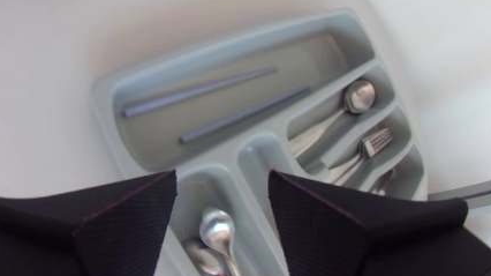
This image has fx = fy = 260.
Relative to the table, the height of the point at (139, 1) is 0.0 cm.
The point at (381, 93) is 4.0 cm above the table.
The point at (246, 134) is 4.3 cm above the table.
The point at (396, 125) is 4.0 cm above the table.
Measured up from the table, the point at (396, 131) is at 3.8 cm.
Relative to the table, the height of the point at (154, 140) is 0.0 cm.
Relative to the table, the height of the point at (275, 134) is 4.6 cm.
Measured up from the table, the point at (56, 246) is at 14.9 cm.
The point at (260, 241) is 3.5 cm above the table.
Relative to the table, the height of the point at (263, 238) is 3.9 cm.
